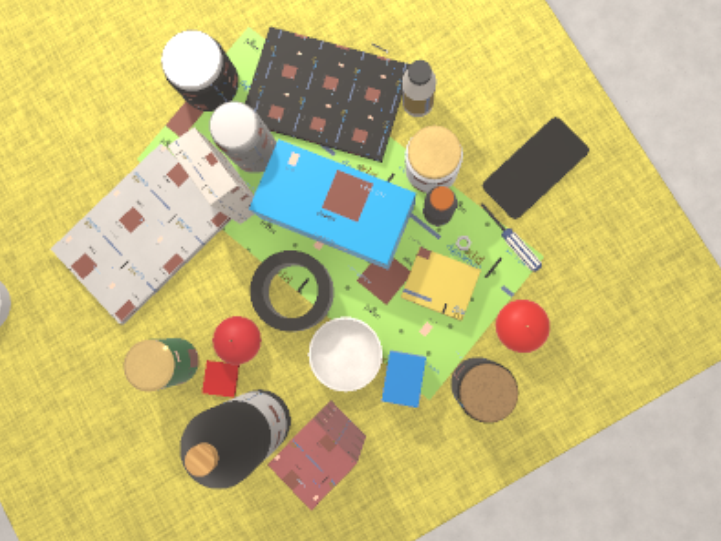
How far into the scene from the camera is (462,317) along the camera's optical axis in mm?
1020

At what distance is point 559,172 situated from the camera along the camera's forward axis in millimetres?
1048

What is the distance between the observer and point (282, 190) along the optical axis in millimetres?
983

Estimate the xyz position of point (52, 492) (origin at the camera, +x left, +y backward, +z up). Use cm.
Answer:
(43.8, -106.5, -31.5)

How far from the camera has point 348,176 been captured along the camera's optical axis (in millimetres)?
979

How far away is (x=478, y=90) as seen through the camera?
3.516ft

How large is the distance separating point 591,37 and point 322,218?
1.314 m

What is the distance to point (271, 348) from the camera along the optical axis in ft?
3.483

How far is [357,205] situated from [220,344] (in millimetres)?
265

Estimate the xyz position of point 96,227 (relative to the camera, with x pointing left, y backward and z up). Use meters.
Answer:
(0.383, -1.071, 0.063)

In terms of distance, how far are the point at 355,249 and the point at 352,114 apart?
219 mm

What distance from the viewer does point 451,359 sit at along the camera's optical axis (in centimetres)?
104.4

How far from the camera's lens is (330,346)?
1051 millimetres
